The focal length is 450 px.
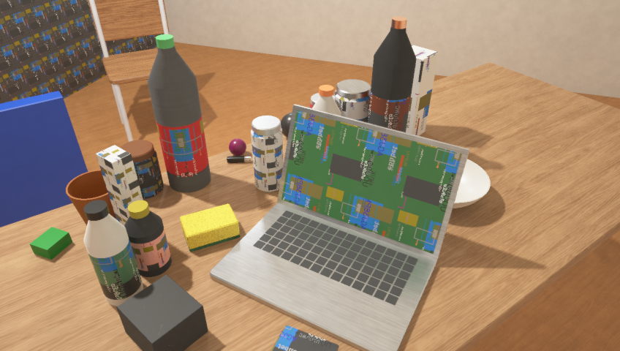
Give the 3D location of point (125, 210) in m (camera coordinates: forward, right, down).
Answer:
(0.767, -0.314, 0.059)

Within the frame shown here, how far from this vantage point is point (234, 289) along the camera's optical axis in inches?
28.53

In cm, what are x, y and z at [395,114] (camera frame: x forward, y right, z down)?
(96.7, 18.4, -13.1)

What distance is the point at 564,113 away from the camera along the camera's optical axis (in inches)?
48.75

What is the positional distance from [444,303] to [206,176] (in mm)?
530

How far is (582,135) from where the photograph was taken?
1140 mm

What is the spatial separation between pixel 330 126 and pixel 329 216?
0.552 feet

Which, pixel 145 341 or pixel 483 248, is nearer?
pixel 145 341

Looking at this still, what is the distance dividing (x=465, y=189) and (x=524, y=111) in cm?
46.1

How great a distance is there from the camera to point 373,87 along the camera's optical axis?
0.963 meters

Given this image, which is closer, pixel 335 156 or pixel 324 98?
pixel 335 156

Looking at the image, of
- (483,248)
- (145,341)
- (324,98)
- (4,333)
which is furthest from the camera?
(324,98)

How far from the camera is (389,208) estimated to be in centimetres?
78.8

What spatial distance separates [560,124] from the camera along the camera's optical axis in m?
1.187

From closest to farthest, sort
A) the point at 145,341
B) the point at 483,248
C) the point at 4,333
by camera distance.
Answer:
1. the point at 145,341
2. the point at 4,333
3. the point at 483,248

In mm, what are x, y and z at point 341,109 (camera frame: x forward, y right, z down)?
(1021, 70, -150)

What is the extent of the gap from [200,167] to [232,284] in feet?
0.961

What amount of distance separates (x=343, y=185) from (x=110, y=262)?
402mm

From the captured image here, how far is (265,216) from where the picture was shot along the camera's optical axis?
0.859m

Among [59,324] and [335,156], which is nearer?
[59,324]

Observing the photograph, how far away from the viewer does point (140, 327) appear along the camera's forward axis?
1.968 feet

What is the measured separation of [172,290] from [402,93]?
593 millimetres

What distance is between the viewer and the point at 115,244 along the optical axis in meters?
0.638
